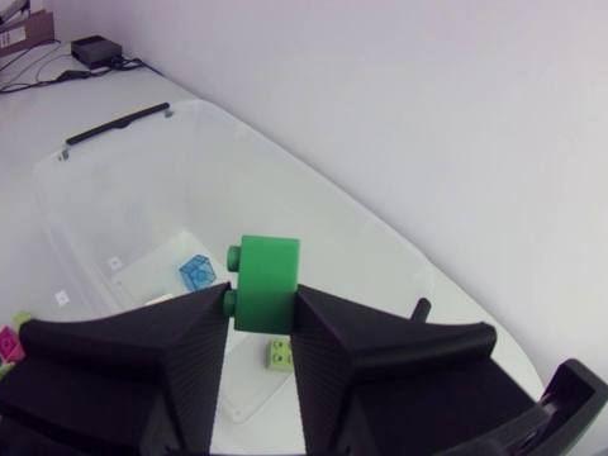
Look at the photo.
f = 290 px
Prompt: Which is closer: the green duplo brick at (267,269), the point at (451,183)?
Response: the green duplo brick at (267,269)

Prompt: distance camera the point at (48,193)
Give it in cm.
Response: 13.7 cm

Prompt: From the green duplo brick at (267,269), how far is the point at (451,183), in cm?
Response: 42.2 cm

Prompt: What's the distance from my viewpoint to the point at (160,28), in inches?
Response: 22.4 in

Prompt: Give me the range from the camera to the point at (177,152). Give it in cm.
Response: 27.4 cm

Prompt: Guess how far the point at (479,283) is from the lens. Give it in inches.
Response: 18.3 in

